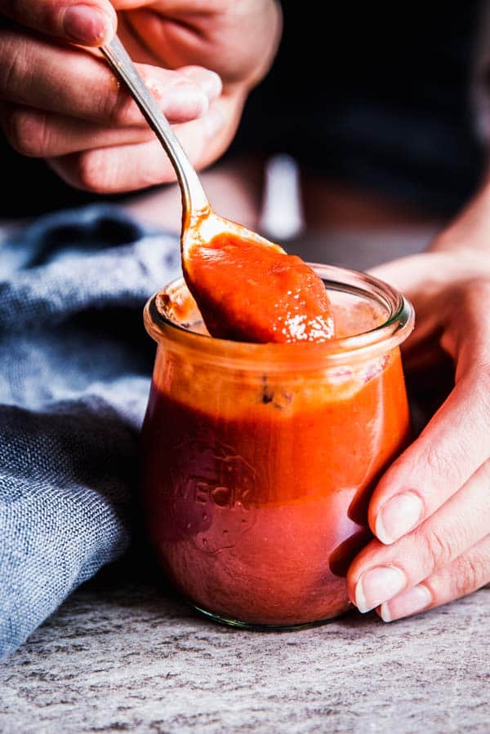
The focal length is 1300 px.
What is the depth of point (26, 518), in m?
0.332
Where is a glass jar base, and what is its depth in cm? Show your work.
Pixel: (267, 626)
Opposite edges: (189, 605), (352, 610)
Size in the image = sqrt((352 - 189)^2 + (610 - 605)^2) = 163 px
True size ≈ 4.3 cm
Distance = focal length * true size / size in the image = 1300 * 4.3 / 163 = 34.3 cm
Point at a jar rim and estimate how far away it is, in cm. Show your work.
Pixel: (303, 350)
Opposite edges: (153, 338), (413, 318)
Size in the image = sqrt((413 - 153)^2 + (338 - 318)^2) = 261 px
True size ≈ 6.5 cm
Distance = focal length * true size / size in the image = 1300 * 6.5 / 261 = 32.4 cm
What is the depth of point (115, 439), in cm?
37.6
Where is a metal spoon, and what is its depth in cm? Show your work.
Pixel: (184, 170)
Opposite edges: (110, 41), (278, 251)
Size in the image = sqrt((278 - 110)^2 + (251 - 41)^2) = 269 px
True size ≈ 7.4 cm
Distance = focal length * true size / size in the image = 1300 * 7.4 / 269 = 35.8 cm
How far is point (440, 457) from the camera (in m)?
0.335
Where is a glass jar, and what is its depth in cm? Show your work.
Pixel: (272, 452)
Opposite edges: (218, 621), (328, 266)
Size in the image = sqrt((328 - 218)^2 + (621 - 266)^2) = 372 px
True size ≈ 9.4 cm
Distance = focal length * true size / size in the image = 1300 * 9.4 / 372 = 32.8 cm
